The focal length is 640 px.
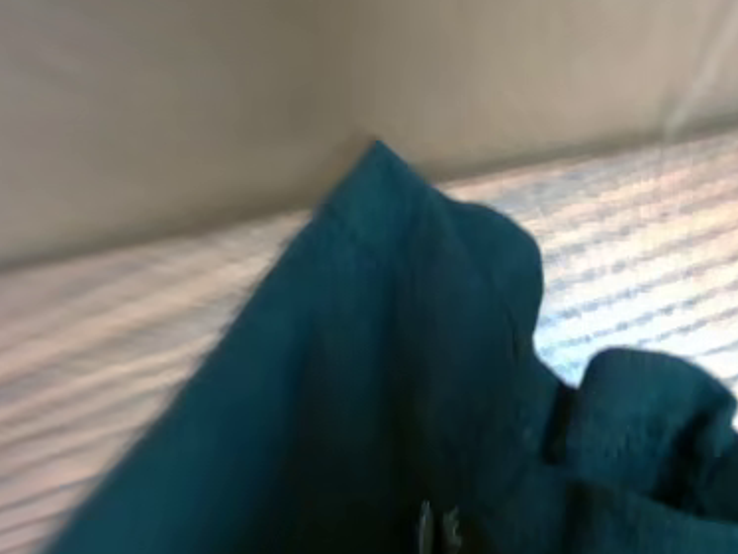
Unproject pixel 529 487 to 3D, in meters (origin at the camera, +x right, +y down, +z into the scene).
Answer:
(0.037, 0.049, 0.143)

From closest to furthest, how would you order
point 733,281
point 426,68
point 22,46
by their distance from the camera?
point 22,46
point 426,68
point 733,281

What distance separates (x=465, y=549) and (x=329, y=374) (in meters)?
0.091

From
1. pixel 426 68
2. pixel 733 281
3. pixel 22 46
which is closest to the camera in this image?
pixel 22 46

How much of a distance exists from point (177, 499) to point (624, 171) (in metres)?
0.144

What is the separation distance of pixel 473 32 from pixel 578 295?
7.1 centimetres

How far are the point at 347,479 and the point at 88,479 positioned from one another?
6.2 centimetres

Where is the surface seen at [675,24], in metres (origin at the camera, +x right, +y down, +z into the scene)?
(0.069, -0.057, 0.140)

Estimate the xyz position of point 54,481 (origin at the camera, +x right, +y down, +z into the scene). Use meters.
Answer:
(-0.075, 0.049, 0.160)

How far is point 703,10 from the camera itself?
13.7 cm

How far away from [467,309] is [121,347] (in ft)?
0.291

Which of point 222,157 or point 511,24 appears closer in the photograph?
point 511,24

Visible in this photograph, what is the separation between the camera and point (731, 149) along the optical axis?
0.174 m

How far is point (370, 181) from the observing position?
17.2 cm

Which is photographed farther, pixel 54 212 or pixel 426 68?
pixel 54 212

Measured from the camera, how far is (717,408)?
0.472 ft

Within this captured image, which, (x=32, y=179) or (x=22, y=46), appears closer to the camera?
(x=22, y=46)

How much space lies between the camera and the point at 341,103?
0.473 ft

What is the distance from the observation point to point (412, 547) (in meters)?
0.076

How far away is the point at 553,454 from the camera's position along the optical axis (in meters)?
0.146

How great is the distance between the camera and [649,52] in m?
0.146

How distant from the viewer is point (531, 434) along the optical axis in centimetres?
14.7
